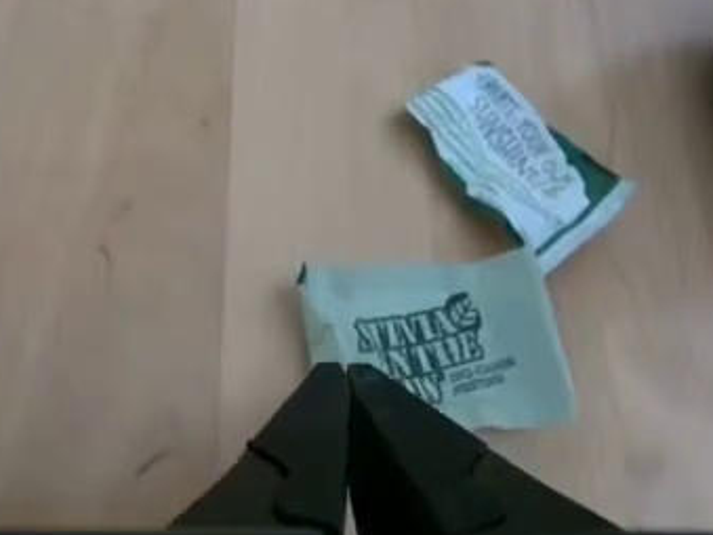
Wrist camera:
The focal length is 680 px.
how far is pixel (x=217, y=426) from pixel (x=457, y=114) in real life
Roughly is fine.
~9 centimetres
Quick one: depth of pixel (x=442, y=325)? Roughly is fine.
~14 centimetres
How far does the camera sit from pixel (x=217, y=426)? Roughly is fine.
~11 centimetres
Which would the camera see as farther away: pixel (x=289, y=489) or pixel (x=684, y=489)?
pixel (x=684, y=489)
Looking at this photo, would you say pixel (x=415, y=361) is nearer to the camera than pixel (x=428, y=159)? (Y/N)
Y
Compute the depth of pixel (x=457, y=114) in camera coordinates. Roughly is fine.
~16 centimetres
